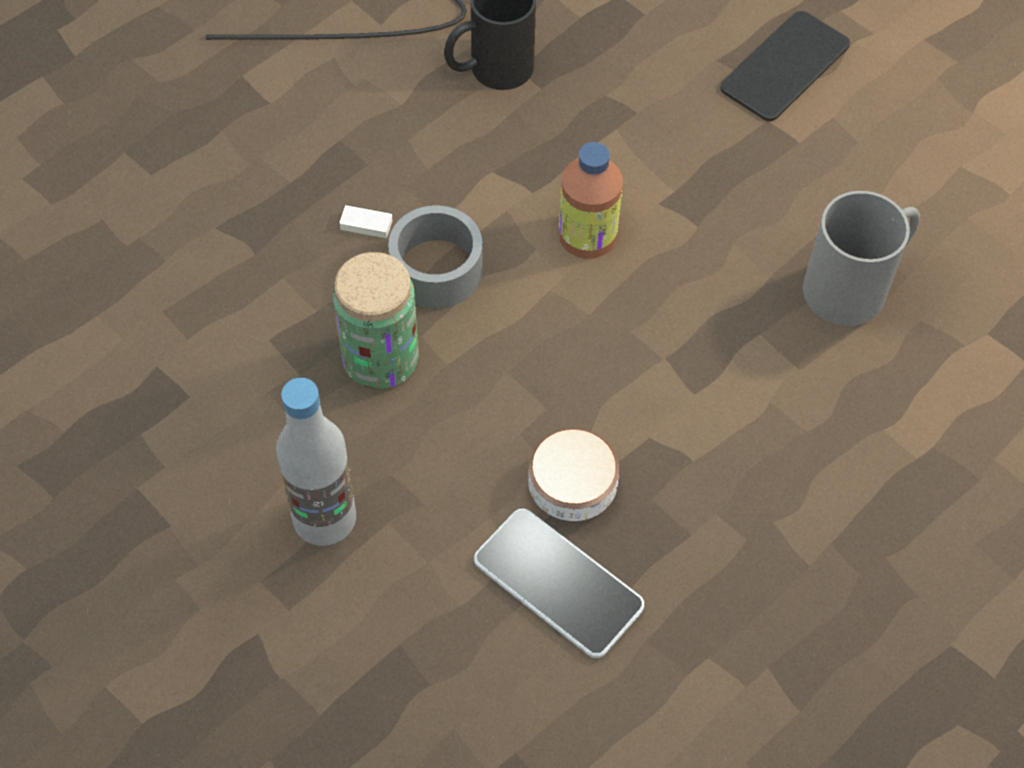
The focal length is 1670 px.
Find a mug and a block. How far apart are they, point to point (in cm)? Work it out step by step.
Mug: pixel (863, 236), depth ≈ 168.9 cm
Block: pixel (366, 221), depth ≈ 173.4 cm
Difference in the image plane ≈ 50.7 cm
Depth difference = 173.4 - 168.9 = 4.5 cm
Total distance = sqrt(difference in the image plane^2 + depth difference^2) = sqrt(50.7^2 + 4.5^2) = 50.9 cm
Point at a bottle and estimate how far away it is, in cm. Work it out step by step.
Location: (314, 468)
Opposite edges: (280, 468), (346, 454)
Size in pixels = sqrt((346 - 280)^2 + (468 - 454)^2) = 67 px
Real size ≈ 5.8 cm
Depth = focal length * real size / size in pixels = 1670 * 5.8 / 67 = 144.6 cm
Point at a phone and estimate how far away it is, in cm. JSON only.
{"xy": [785, 65], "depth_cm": 185.2}
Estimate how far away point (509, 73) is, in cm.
181.8
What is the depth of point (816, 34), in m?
1.875
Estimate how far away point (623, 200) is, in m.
1.766
